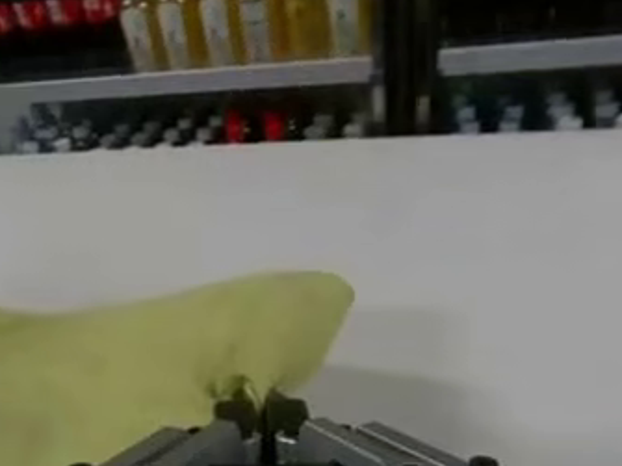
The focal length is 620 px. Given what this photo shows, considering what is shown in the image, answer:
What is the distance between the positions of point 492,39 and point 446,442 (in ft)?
2.741

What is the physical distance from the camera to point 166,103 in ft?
4.589

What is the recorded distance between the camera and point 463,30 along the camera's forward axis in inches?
39.02

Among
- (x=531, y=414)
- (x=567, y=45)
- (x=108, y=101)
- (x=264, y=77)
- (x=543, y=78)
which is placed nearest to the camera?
(x=531, y=414)

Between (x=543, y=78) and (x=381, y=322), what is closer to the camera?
(x=381, y=322)

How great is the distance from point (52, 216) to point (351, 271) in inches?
10.52

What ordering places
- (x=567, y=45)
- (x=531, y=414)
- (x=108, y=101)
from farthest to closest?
(x=108, y=101)
(x=567, y=45)
(x=531, y=414)

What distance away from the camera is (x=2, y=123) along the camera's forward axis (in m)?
1.380

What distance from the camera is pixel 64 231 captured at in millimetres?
474

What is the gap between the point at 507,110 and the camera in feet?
3.780

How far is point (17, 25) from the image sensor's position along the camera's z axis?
3.651ft

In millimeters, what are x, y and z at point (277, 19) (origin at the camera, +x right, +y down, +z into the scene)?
(-58, -349, 1037)

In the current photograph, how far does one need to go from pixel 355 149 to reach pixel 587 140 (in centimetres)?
17.9

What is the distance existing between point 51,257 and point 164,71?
739 mm

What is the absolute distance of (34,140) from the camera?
1.321 metres

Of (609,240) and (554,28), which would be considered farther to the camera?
(554,28)

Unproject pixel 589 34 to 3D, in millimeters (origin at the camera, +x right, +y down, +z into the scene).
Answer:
(398, -284, 953)

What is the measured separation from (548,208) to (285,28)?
726mm

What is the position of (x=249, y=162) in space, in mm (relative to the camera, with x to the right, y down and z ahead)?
(-55, -61, 541)

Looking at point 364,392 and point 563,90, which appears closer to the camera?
point 364,392

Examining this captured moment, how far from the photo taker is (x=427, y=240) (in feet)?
1.343

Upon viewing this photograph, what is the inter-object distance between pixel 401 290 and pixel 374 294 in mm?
16

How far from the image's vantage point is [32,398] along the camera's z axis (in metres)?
0.275
